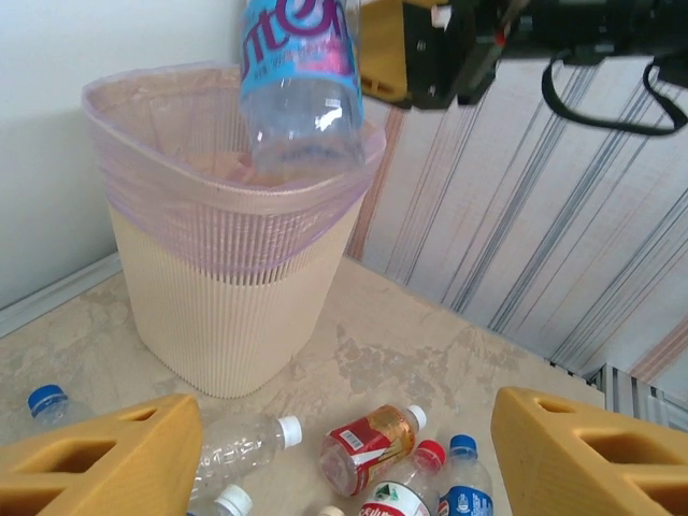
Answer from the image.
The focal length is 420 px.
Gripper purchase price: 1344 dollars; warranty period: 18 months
Distance from the point at column 576, row 285 to the thin pink liner near column 215, row 224? Answer: 581 mm
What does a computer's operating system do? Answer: It manages the computer's hardware and lets other programs run.
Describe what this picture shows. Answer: A robotic gripper holds a plastic bottle over a lined waste bin while several other plastic bottles lie on the floor nearby.
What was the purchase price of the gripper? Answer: 1344 dollars
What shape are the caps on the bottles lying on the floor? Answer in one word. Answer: Round
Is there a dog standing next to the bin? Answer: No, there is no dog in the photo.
Looking at this photo, would you say the thin pink liner near column 215, row 224 is nearer to the camera than the point at column 76, row 85? Answer: yes
At what distance from the camera does the point at column 256, row 81 appear? Answer: 170 mm
